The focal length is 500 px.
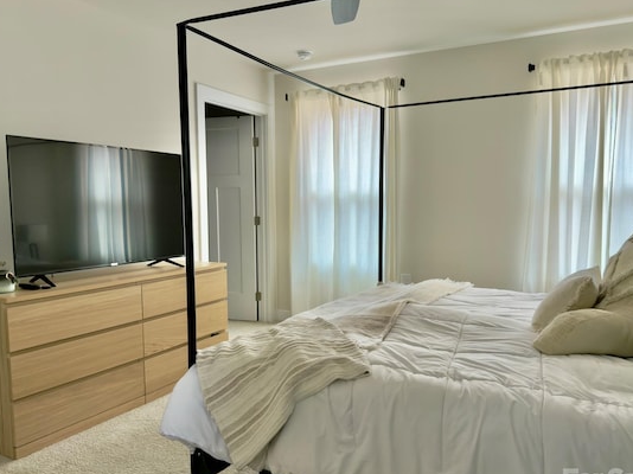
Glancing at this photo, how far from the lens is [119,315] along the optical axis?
9.55 feet

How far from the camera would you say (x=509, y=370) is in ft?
5.66

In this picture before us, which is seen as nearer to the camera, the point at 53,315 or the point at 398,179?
the point at 53,315

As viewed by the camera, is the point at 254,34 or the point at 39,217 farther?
the point at 254,34

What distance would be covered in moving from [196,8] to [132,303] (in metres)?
2.04

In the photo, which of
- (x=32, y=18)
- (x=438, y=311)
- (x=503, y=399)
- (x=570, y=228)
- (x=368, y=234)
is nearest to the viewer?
(x=503, y=399)

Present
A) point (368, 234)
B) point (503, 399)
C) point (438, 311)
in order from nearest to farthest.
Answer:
point (503, 399) → point (438, 311) → point (368, 234)

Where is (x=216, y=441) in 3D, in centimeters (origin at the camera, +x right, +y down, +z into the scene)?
(-36, 73, 174)

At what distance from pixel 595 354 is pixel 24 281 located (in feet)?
9.60

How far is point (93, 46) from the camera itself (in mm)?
3331

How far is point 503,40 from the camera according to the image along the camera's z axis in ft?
13.7

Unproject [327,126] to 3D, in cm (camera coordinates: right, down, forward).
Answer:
(11, -106, 480)

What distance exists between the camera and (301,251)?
4996 millimetres

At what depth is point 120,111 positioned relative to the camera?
139 inches

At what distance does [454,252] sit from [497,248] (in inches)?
14.1

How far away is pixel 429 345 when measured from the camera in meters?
2.03

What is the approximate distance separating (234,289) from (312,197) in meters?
1.38

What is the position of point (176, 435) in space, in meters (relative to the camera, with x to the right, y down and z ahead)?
(-0.52, 0.74, 1.82)

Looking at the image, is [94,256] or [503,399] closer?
[503,399]

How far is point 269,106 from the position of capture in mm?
5121

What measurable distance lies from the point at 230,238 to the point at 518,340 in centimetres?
373

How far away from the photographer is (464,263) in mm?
4395

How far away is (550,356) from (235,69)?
381cm
